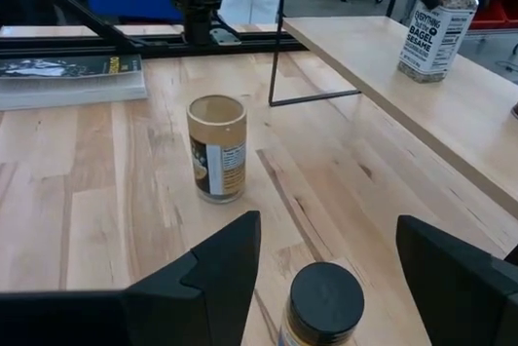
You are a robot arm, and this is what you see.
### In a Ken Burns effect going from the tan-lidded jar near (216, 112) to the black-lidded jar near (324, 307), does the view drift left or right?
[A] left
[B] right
[B]

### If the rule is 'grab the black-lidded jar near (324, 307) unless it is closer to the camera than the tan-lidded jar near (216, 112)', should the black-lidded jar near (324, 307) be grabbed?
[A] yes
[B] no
[B]

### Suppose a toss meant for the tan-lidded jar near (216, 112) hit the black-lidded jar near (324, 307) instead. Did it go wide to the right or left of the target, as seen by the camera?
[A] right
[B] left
[A]

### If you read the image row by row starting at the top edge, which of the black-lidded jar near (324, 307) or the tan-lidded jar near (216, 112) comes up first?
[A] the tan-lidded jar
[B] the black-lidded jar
[A]

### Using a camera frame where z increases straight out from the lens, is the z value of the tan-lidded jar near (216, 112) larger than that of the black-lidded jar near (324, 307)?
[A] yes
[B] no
[A]

